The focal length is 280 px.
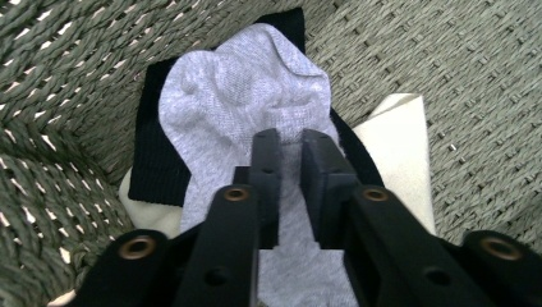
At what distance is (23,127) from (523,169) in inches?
11.00

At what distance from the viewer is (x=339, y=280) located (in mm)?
121

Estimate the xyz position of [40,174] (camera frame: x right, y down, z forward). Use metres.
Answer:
(-0.107, 0.010, 0.127)

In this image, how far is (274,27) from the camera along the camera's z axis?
5.97 inches

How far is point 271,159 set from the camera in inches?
3.57

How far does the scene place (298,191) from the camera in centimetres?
11.4

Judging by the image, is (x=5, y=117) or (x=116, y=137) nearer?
(x=5, y=117)

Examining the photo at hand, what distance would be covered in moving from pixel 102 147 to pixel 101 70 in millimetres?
52

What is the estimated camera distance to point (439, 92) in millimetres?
171

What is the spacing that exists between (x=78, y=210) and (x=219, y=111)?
85 mm

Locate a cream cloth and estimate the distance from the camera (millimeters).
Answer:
(400,145), 155 millimeters

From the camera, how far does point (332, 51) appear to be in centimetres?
17.4

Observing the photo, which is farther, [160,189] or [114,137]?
[114,137]

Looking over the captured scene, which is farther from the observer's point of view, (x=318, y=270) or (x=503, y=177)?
(x=503, y=177)

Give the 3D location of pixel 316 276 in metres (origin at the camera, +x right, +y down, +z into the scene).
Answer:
(0.020, 0.053, 0.120)

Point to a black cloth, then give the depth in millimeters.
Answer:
[150, 159], 150 millimeters

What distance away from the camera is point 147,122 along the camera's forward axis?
152 mm

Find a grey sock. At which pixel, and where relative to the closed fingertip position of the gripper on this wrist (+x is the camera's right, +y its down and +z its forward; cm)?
(247, 96), offset (-2.1, -2.8, 1.5)

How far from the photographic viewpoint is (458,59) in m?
0.171

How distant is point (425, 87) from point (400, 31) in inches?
1.52
